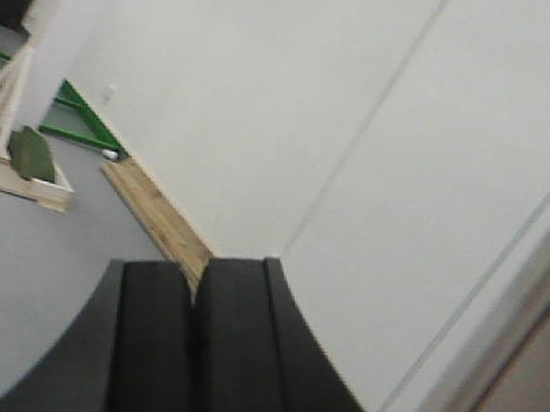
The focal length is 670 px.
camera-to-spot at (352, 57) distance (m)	2.97
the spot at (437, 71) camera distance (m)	2.20
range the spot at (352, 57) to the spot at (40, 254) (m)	1.55
